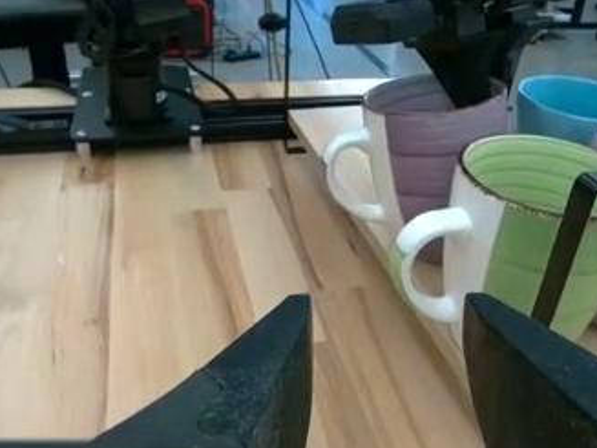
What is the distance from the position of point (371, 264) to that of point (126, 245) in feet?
0.62

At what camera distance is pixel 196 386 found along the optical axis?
0.231ft

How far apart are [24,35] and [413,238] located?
753mm

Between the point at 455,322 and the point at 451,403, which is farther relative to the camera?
the point at 451,403

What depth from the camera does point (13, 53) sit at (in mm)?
841

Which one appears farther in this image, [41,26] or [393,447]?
[41,26]

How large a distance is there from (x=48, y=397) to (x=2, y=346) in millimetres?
57

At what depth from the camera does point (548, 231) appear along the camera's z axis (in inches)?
9.31

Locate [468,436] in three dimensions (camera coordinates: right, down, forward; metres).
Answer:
(0.095, 0.118, 0.323)

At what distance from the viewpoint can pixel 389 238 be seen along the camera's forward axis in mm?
399

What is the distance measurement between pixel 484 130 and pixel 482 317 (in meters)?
0.27

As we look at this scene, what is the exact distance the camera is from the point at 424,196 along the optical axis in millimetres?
349

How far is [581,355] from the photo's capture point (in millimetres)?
76

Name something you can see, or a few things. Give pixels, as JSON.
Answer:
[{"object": "blue mug", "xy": [581, 106]}]

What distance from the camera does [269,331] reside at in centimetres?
8.8

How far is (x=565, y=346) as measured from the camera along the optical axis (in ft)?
0.26

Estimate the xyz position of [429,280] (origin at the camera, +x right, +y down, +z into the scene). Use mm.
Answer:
(72, 31, 320)

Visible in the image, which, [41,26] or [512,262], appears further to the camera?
[41,26]
